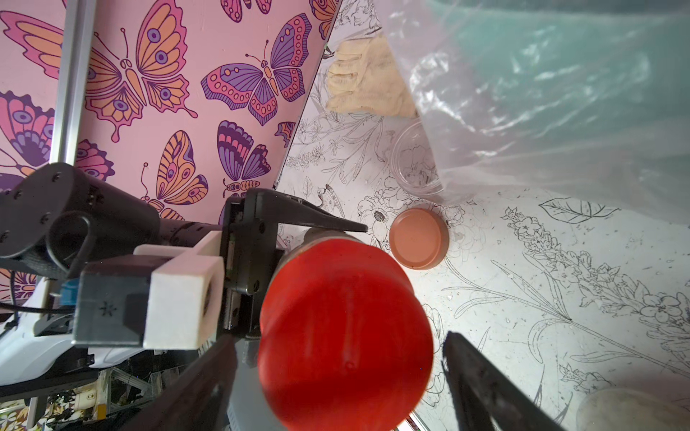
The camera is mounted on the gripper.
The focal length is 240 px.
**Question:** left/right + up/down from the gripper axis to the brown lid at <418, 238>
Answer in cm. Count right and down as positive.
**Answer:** (10.9, 9.6)

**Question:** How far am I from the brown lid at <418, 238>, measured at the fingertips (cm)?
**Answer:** 27.0

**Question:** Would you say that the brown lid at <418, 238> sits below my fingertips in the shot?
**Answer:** no

